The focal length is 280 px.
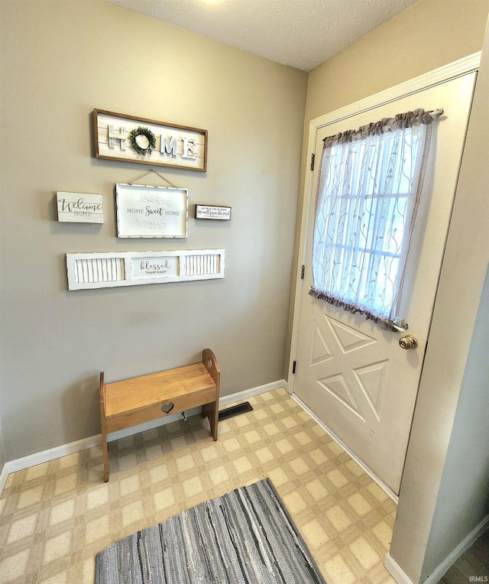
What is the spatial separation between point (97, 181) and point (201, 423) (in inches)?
67.9

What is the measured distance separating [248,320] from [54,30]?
1.94m

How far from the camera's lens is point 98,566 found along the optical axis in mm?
1229

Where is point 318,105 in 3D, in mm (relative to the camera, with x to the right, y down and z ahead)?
(504, -1271, 1942)

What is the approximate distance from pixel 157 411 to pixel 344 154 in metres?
1.89

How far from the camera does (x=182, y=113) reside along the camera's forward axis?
65.9 inches

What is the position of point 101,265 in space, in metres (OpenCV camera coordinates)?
(-0.81, -0.15, 1.62)

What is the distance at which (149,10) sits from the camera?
145 centimetres

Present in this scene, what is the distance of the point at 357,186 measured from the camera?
64.6 inches

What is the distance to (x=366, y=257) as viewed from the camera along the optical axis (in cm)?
161

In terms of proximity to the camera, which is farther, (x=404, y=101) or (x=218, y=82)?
(x=218, y=82)

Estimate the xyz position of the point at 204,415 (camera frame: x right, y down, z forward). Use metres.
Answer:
(-0.30, 0.93, 2.13)

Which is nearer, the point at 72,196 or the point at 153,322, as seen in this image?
the point at 72,196

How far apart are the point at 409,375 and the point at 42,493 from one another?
6.76 ft

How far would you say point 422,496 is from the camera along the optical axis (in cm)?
111

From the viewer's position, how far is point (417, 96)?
1354 millimetres

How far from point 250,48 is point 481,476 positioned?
2593 mm

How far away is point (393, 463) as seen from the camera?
1.60 m

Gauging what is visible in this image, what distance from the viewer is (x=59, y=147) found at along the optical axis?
1422 millimetres

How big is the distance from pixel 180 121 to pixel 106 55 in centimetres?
44
